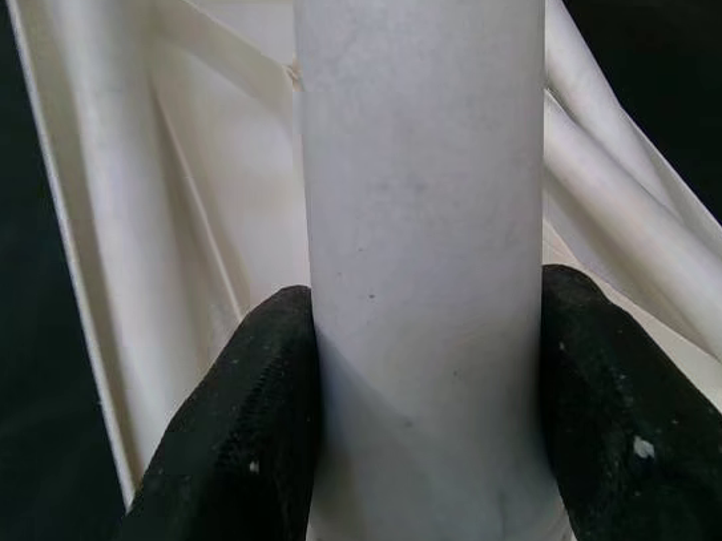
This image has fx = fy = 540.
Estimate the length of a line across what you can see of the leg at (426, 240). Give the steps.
True size ≈ 3.2 cm
Edges: (308, 244), (541, 237)
Size in the image = √((541 − 308)² + (244 − 237)²) = 233 px
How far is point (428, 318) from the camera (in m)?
0.069
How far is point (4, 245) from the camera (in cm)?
21.8
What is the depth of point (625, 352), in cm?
6.6
